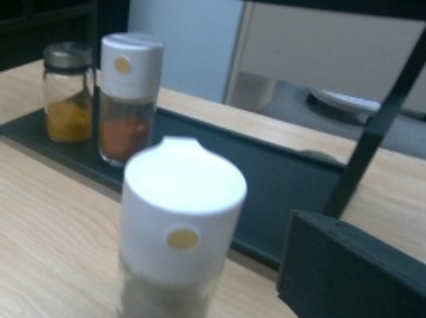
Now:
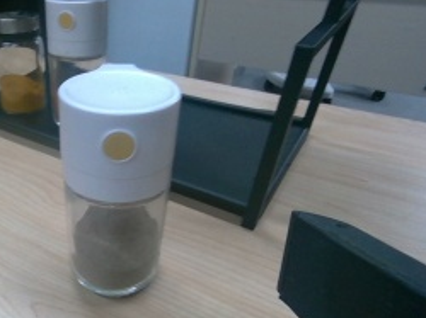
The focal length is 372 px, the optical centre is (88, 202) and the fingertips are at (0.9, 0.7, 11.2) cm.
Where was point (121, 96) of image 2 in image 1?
[187, 190]
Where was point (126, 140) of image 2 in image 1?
[190, 235]
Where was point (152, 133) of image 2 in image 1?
[215, 230]
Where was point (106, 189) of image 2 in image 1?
[163, 271]
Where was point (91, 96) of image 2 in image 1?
[158, 187]
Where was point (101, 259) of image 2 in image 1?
out of view
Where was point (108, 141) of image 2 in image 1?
[172, 235]
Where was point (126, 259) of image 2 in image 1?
out of view
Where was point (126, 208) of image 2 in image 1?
[180, 287]
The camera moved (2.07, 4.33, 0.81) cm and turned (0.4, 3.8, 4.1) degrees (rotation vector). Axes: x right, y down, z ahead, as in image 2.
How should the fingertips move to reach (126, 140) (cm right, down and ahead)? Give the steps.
Same point in image 1: (190, 235)
Lens distortion: small
Without the rotation = (190, 235) rotated by (-0.4, -3.8, -4.1) degrees = (166, 231)
Parallax in y = 231 - 140 = 91 px
Pixels from centre = 231 - 202 = 29 px
Depth = (focal length * move down - pixels from centre * move ahead) / parallax = (372 * 4.33 - 29 * 0.81) / 91 = (1610.76 - 23.49) / 91 = 1587.27 / 91 = 17.4 cm
Right of the camera = (x - centre x) * depth / focal length = (126 - 88) * 17.4 / 372 = 1.8 cm
Down from the camera = (y - centre y) * depth / focal length = (140 - 202) * 17.4 / 372 = -2.9 cm
Offset = (right, down, depth) - fingertips = (1.8, -2.9, 17.4) - (0.9, 0.7, 11.2) = (0.9, -3.6, 6.2) cm
Between the fingers? no
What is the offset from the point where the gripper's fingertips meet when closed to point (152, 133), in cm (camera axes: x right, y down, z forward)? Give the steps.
Same point in image 1: (215, 230)
Lens distortion: small
Without the rotation = (215, 230) rotated by (-0.4, -3.8, -4.1) degrees = (190, 224)
Parallax in y = 224 - 133 = 91 px
Pixels from centre = 224 - 202 = 22 px
Depth = (focal length * move down - pixels from centre * move ahead) / parallax = (372 * 4.33 - 22 * 0.81) / 91 = (1610.76 - 17.82) / 91 = 1592.94 / 91 = 17.5 cm
Right of the camera = (x - centre x) * depth / focal length = (152 - 88) * 17.5 / 372 = 3.0 cm
Down from the camera = (y - centre y) * depth / focal length = (133 - 202) * 17.5 / 372 = -3.2 cm
Offset = (right, down, depth) - fingertips = (3.0, -3.2, 17.5) - (0.9, 0.7, 11.2) = (2.1, -3.9, 6.3) cm
Between the fingers? no
